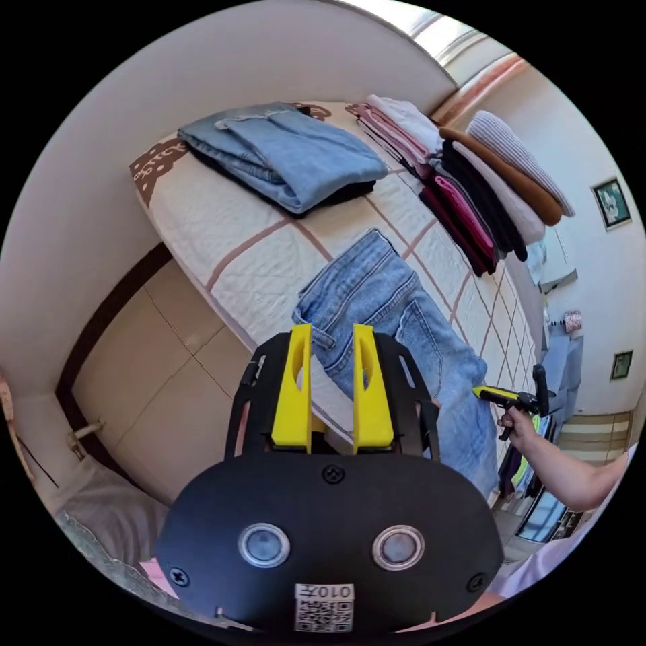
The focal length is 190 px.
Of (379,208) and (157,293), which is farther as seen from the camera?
(157,293)

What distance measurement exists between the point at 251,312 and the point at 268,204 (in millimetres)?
228

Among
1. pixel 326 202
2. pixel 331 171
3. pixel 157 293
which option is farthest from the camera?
pixel 157 293

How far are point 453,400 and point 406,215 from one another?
53.3 cm

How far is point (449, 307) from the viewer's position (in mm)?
476

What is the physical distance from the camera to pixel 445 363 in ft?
1.339

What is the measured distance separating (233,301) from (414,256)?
454 mm

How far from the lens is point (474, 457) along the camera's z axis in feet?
1.434

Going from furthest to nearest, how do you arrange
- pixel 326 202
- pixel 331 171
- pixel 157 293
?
pixel 157 293 → pixel 326 202 → pixel 331 171

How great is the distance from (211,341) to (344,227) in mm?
877

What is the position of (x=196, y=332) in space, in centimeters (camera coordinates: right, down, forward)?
(-68.6, 2.0, 87.5)

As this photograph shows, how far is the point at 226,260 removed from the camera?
0.998 ft

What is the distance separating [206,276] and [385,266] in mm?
337

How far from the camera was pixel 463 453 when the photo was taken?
0.422 m

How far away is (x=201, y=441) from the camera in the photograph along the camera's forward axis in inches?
31.73

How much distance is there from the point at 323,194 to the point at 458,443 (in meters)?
0.706

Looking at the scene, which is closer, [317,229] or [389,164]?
[317,229]

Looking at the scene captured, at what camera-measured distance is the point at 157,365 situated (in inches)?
30.70

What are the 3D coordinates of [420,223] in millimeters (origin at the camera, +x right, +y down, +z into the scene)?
(297, -326, 493)

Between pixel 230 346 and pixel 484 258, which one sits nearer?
pixel 484 258

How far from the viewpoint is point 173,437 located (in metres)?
0.753

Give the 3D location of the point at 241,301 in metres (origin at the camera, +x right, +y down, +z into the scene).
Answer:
(-0.151, -0.049, 0.320)

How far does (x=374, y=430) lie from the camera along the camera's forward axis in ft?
0.212
